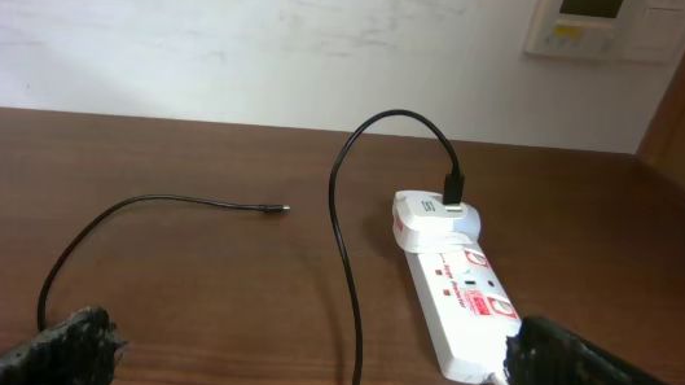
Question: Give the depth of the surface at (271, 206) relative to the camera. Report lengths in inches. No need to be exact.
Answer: roughly 17 in

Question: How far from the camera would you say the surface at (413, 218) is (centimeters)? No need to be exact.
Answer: roughly 36 cm

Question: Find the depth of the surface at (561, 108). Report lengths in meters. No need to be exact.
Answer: roughly 0.66 m

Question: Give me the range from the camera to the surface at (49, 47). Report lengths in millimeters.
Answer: roughly 530 mm

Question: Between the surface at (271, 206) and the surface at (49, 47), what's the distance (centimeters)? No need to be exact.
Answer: roughly 39 cm

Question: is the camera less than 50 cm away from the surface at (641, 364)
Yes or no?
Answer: yes

